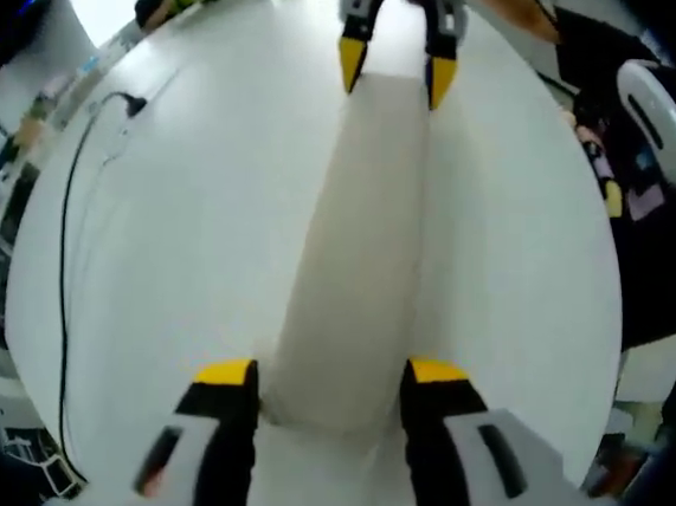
how far between pixel (243, 80) and pixel (371, 153)
Use millimetres. No need to be exact. Number only. 201
Work out which of pixel (359, 287) and pixel (199, 303) is closer to the camera. pixel (359, 287)
At what distance from the camera does pixel (315, 111) appear, in millimetres? No need to be exact. Number only. 182
